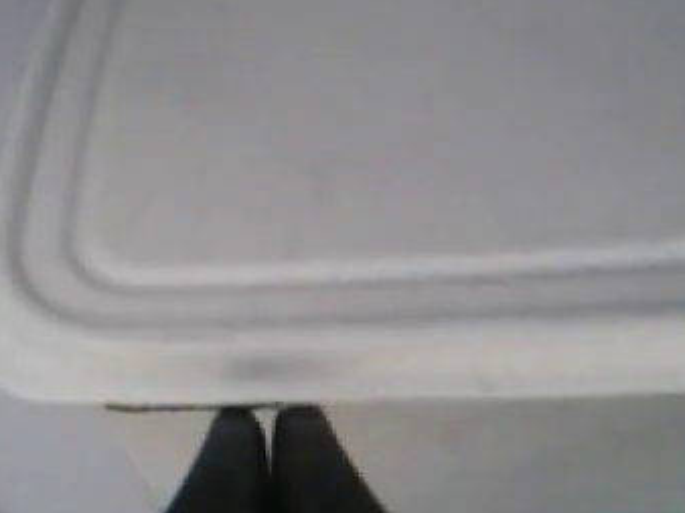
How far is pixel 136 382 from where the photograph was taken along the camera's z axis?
0.123 metres

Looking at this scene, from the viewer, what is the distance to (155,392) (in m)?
0.123

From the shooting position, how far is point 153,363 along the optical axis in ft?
0.401

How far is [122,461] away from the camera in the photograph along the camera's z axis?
192 millimetres

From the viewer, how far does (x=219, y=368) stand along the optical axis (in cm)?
12.1

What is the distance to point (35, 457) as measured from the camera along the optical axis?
19.6cm

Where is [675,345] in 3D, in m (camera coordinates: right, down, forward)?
(0.037, 0.010, 0.115)

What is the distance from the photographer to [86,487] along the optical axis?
0.621 feet

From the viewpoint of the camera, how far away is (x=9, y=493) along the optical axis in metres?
0.192

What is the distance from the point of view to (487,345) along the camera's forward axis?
0.117m
